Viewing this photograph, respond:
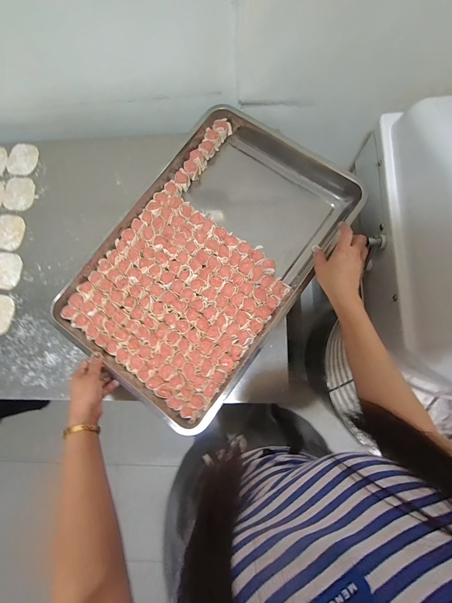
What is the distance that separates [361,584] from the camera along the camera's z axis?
5.97 inches

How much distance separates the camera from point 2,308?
1.866 feet

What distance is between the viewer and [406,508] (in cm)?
18.2

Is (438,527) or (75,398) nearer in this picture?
(438,527)

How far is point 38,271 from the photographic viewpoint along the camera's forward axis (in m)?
0.581

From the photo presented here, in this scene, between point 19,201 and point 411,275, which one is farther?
point 19,201

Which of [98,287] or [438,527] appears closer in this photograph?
[438,527]

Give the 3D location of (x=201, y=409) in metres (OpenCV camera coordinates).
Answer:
(-0.046, 0.200, 0.486)

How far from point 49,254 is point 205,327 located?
0.397 m

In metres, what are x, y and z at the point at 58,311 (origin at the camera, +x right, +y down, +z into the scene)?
(-0.337, 0.019, 0.525)

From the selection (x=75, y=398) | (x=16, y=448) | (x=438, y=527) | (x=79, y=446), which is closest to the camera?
(x=438, y=527)

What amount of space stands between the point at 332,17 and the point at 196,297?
0.575 metres

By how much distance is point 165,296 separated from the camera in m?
0.528

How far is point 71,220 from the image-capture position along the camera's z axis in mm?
599

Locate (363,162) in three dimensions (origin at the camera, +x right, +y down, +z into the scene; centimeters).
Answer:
(30.2, -30.5, 57.1)

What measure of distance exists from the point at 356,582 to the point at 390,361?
0.942ft

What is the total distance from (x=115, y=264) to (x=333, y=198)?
1.590ft

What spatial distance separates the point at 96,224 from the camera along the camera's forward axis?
23.77 inches

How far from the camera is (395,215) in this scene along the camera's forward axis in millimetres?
467

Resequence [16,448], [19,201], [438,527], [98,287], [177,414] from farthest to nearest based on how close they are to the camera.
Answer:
1. [16,448]
2. [19,201]
3. [98,287]
4. [177,414]
5. [438,527]

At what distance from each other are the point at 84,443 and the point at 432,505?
407 mm

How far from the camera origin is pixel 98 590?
252mm

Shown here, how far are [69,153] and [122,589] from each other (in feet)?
2.698
